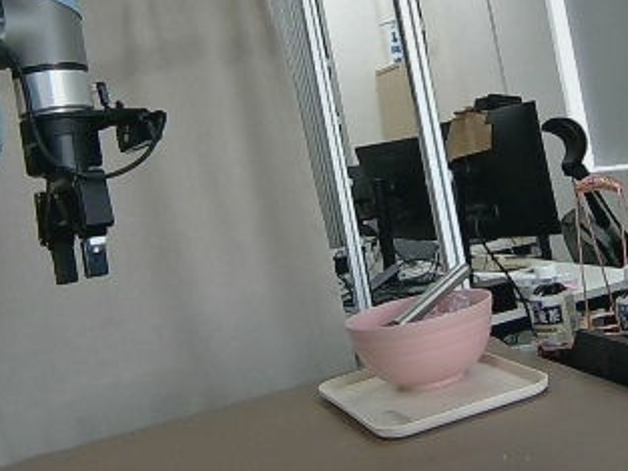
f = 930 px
Can you tell if the surface at x=548, y=369 is closer to the camera than the surface at x=193, y=9?
Yes
At what distance from the camera does the surface at x=11, y=61 appear?
The distance from the camera to the surface at x=11, y=61 comes out to 0.99 m.
In three-dimensional space, how far apart are the surface at x=11, y=61 and the surface at x=119, y=263?
The Euclidean distance from the surface at x=11, y=61 to the surface at x=119, y=263 measures 0.97 m.
